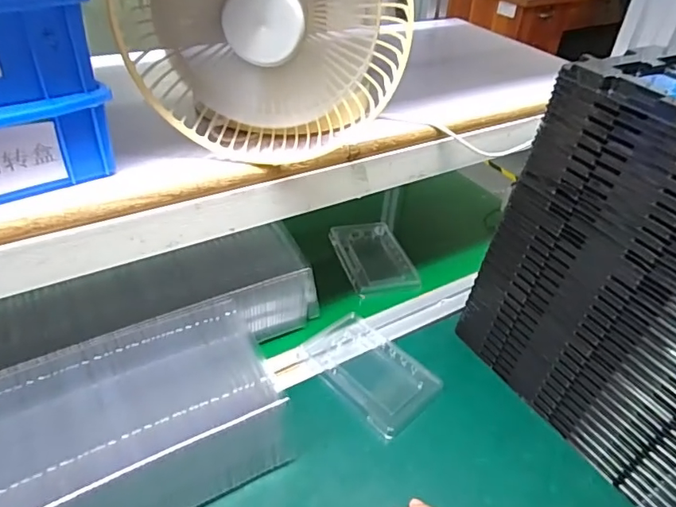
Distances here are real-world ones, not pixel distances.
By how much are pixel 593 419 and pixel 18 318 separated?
508 millimetres

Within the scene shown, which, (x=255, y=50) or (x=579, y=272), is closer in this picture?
(x=255, y=50)

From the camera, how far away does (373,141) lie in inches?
17.55

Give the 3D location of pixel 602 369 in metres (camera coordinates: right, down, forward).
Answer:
(0.225, 0.099, 0.435)

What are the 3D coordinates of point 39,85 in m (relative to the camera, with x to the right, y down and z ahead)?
(-0.178, -0.100, 0.304)

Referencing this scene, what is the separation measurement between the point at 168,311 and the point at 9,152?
0.630 ft

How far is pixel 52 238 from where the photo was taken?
324 mm

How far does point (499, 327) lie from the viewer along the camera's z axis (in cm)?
52.4

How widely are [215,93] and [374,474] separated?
0.345 meters

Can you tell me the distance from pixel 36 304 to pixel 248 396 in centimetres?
21.2

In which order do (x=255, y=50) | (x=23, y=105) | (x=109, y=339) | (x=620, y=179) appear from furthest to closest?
(x=109, y=339) → (x=620, y=179) → (x=255, y=50) → (x=23, y=105)

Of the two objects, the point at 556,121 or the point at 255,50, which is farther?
the point at 556,121

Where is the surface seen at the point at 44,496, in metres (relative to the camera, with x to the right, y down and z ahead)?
(-0.183, 0.152, 0.318)

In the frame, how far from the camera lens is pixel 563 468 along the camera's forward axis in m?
0.462

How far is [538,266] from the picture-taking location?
46.5cm

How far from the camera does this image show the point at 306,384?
50.4 centimetres

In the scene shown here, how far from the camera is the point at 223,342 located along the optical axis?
1.465ft

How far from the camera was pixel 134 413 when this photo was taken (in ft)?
1.256

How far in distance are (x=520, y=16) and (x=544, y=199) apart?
214.4cm

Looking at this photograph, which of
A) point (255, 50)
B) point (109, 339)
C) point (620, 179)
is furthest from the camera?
point (109, 339)

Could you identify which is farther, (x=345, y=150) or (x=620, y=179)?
(x=345, y=150)

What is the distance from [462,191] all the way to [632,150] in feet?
2.005

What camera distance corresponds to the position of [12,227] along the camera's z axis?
313mm
